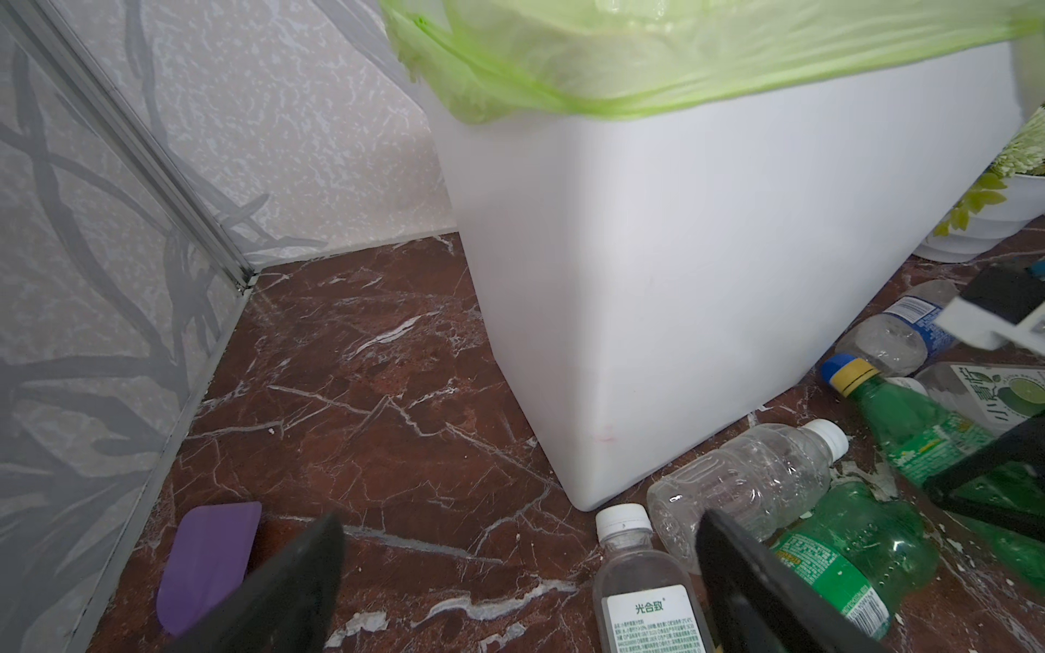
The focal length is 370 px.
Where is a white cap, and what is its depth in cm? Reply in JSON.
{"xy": [626, 515], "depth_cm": 27.1}
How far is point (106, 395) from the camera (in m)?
0.396
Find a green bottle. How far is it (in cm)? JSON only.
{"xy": [861, 552], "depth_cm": 22.9}
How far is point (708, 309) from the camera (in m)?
0.158
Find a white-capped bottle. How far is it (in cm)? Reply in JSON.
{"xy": [763, 477], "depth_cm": 25.8}
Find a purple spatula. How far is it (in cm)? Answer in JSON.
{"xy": [208, 559], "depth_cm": 30.1}
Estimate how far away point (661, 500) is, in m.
0.265
